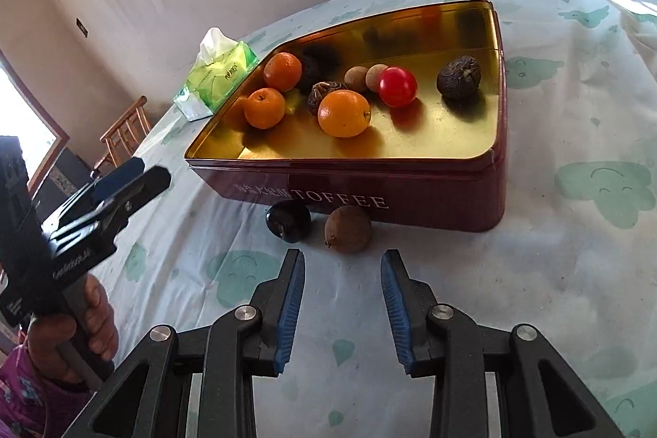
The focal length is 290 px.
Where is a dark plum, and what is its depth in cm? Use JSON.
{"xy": [289, 220], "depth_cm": 16.7}
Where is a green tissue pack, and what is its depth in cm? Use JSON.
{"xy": [218, 76], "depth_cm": 38.7}
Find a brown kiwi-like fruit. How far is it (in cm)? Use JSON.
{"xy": [348, 229], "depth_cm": 14.2}
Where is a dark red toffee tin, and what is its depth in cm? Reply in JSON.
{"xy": [436, 194], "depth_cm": 11.7}
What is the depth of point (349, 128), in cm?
19.9
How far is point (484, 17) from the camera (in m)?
0.186
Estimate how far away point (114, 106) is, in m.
2.123
